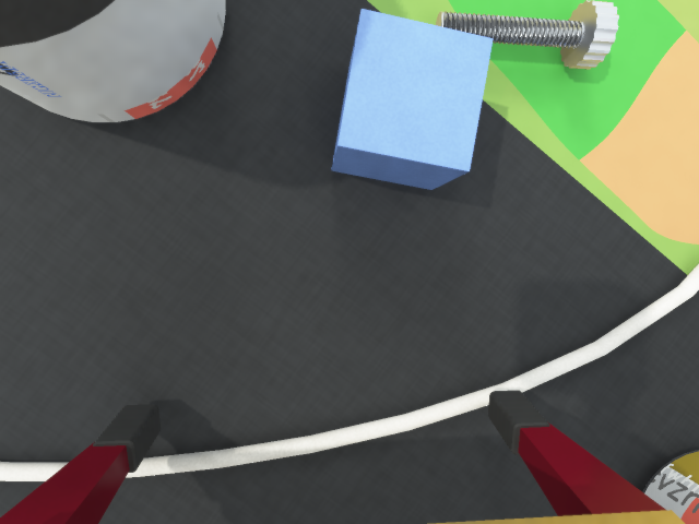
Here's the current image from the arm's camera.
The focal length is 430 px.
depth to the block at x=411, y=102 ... 10.7 centimetres
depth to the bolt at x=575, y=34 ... 13.3 centimetres
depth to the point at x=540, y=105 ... 14.6 centimetres
